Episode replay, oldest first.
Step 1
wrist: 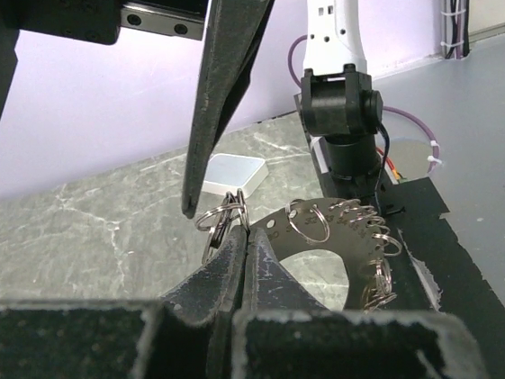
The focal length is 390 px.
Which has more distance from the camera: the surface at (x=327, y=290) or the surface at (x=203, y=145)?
the surface at (x=327, y=290)
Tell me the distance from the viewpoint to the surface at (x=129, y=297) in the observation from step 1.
approx. 48.2 cm
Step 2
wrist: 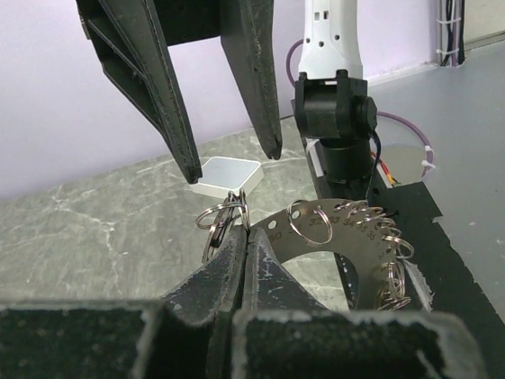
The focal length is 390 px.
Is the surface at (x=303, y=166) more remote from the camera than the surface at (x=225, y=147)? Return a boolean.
false
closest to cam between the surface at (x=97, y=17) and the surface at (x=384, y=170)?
the surface at (x=97, y=17)
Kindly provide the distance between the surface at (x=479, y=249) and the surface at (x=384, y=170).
approx. 17.0 cm
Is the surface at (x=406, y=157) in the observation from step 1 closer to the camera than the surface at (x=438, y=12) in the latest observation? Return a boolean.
true
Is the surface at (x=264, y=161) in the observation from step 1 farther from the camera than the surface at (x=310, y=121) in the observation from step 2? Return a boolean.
true
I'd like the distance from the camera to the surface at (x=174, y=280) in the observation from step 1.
approx. 48.0 cm
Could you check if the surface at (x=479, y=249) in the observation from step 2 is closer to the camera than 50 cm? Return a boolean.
true
